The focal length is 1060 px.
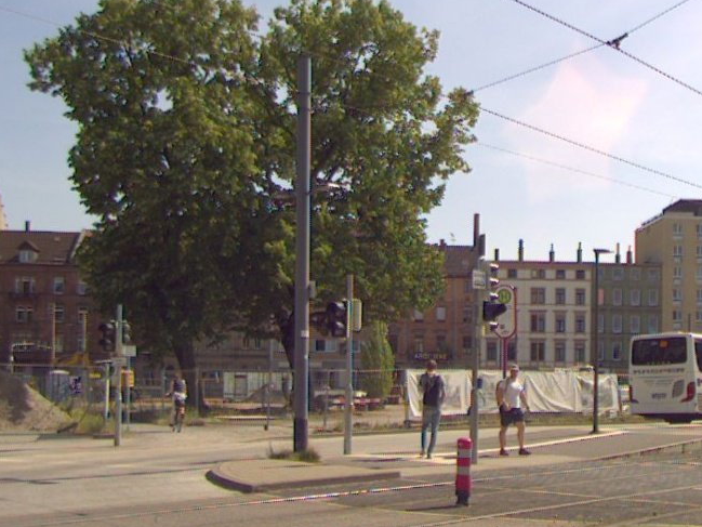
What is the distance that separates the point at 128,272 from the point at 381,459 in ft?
107

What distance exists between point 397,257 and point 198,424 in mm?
20691

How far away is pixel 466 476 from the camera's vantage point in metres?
15.8

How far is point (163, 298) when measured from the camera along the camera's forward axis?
49.7 m

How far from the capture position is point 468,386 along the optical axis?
126 ft

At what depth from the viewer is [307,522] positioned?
10779 millimetres

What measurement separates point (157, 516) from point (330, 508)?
76.5 inches

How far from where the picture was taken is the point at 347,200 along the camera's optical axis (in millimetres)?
48619

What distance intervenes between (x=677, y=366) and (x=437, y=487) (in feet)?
78.1

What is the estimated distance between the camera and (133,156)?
47198 millimetres

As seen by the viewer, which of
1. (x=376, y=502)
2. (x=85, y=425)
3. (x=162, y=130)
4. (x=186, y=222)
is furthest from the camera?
(x=186, y=222)

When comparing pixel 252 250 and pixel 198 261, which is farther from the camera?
pixel 252 250

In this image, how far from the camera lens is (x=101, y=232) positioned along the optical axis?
167 ft

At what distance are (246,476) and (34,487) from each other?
9.27ft

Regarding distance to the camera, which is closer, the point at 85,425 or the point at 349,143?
the point at 85,425

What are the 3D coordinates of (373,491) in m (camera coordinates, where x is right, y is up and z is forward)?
(0.30, -2.86, 13.76)

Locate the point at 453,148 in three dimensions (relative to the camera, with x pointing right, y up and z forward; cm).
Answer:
(569, 601, 5890)

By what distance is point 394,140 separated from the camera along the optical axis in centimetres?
5693

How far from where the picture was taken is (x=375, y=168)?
5042cm

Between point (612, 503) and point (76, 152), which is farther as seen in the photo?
point (76, 152)

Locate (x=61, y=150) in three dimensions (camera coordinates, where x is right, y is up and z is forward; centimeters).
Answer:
(-1464, 541, 5589)

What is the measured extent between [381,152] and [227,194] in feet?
34.8

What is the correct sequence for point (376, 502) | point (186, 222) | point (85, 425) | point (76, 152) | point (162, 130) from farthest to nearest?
point (76, 152)
point (186, 222)
point (162, 130)
point (85, 425)
point (376, 502)
